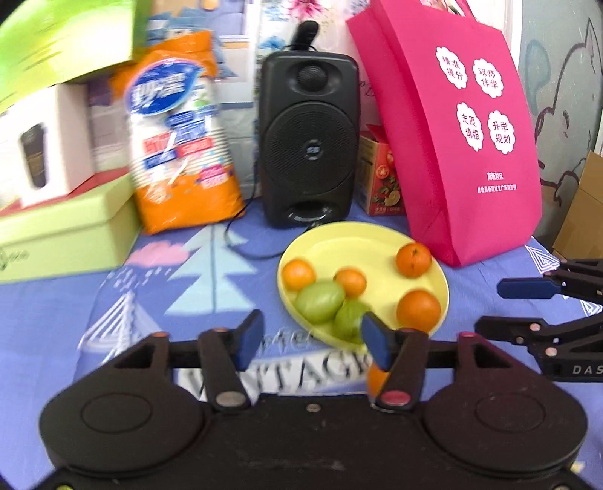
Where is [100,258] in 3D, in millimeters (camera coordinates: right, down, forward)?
(-252, 13, 265)

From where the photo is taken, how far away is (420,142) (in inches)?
11.70

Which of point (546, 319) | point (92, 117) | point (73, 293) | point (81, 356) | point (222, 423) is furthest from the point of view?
point (92, 117)

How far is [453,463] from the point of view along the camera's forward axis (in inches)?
1.45

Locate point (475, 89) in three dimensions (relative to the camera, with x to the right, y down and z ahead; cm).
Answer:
(25.2, -24.6, 33.0)

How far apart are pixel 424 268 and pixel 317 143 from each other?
19.2 cm

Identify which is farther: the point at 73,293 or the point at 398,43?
the point at 398,43

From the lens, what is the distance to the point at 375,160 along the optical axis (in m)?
0.373

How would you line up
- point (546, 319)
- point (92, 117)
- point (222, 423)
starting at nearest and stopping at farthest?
point (222, 423)
point (546, 319)
point (92, 117)

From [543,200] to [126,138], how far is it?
1.174m

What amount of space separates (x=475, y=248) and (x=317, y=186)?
222 millimetres

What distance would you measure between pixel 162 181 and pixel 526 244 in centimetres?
58.6

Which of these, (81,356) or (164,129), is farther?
(164,129)

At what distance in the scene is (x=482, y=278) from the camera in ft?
1.056

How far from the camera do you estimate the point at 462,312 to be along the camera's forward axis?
0.902ft

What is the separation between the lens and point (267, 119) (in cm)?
29.7

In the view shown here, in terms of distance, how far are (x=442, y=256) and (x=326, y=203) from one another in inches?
6.52

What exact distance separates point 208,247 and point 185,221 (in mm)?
53

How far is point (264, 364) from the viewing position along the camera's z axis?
0.712 ft

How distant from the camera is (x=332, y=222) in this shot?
389 mm

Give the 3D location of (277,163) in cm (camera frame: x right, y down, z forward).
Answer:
(-4.1, -10.1, 32.4)

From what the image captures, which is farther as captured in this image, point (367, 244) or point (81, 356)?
point (367, 244)

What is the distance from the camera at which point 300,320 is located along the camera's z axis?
0.789 ft
